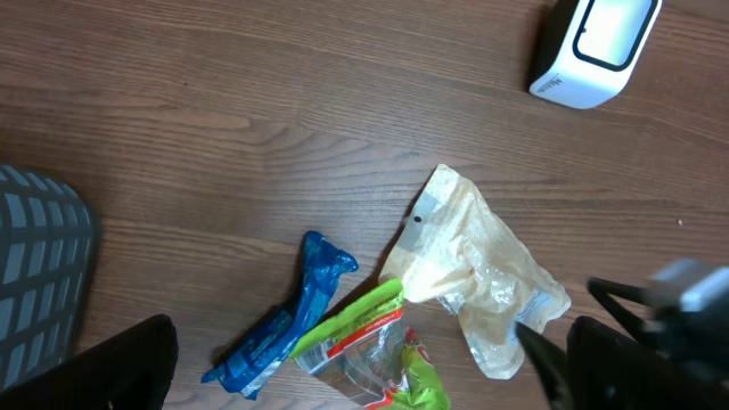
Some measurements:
camera to the green packet at (362,353) distance pls
[cm]
Answer: 34.6 cm from the camera.
How far must the end effector move forward until its tips are level with the blue packet at (244,370)? [cm]
Answer: Around 17.0 cm forward.
Please say if the blue packet at (244,370) is on the left or right of the tool.
Answer: Left.
How far is the blue packet at (244,370) from the tool's pointing line, up or down, in the wrist camera image? [cm]
Answer: Moving 21.7 cm down aligns it.
Along the gripper frame's vertical axis, how far is the green packet at (362,353) from where the gripper points? [cm]
Answer: Nudge it 20.4 cm down.
